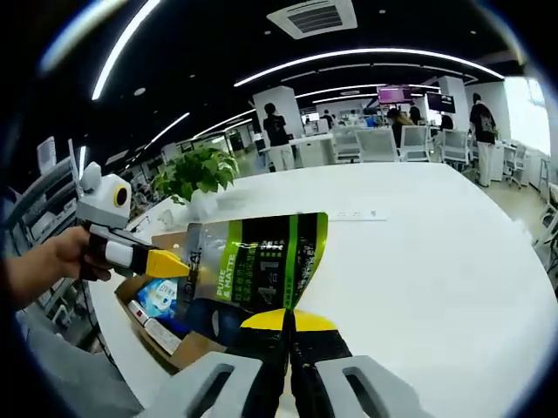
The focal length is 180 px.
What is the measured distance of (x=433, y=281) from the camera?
0.22m

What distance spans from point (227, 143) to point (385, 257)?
599.7 cm

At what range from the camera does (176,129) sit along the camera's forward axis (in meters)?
4.64

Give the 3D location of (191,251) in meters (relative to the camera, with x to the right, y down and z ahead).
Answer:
(-0.102, 0.029, 0.176)

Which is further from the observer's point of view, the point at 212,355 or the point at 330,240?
the point at 330,240

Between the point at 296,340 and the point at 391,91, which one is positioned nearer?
the point at 296,340

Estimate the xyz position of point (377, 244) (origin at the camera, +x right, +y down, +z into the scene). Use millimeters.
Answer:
(187, 43, 347)

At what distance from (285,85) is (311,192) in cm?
588.7

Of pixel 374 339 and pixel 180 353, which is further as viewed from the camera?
pixel 374 339

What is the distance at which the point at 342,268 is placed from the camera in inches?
12.51

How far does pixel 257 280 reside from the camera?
0.14 metres

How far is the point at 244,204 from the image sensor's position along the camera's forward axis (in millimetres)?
757

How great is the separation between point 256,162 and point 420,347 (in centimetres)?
506.7

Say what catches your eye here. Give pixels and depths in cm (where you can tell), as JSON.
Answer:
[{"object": "potted plant", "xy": [199, 174], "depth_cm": 63.6}, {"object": "box", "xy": [179, 344]}, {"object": "pouch", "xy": [257, 261], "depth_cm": 14.3}]

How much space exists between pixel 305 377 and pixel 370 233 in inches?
14.94

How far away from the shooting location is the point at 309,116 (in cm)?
535.2

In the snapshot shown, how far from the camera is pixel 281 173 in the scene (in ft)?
3.57

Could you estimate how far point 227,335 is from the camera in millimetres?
135
